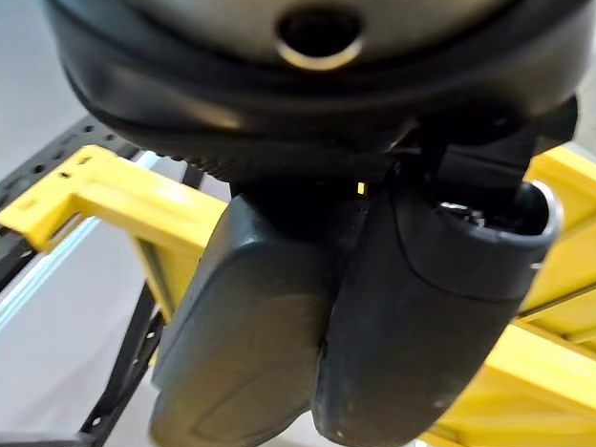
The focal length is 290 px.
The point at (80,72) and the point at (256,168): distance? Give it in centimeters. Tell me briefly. Measured in 3D, the distance from the point at (80,72) to the point at (256,168) is 3.6 cm.
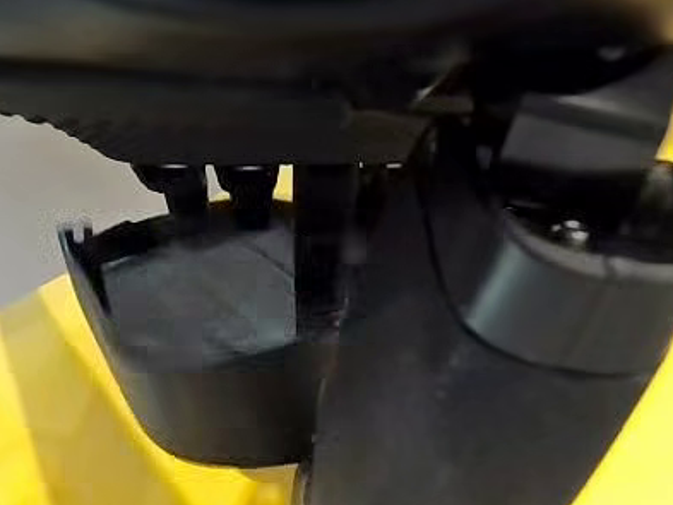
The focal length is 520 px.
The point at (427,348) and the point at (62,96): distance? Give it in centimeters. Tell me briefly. Measured in 3D, the distance from the point at (427,348) to the point at (62,96) is 5.7 cm.
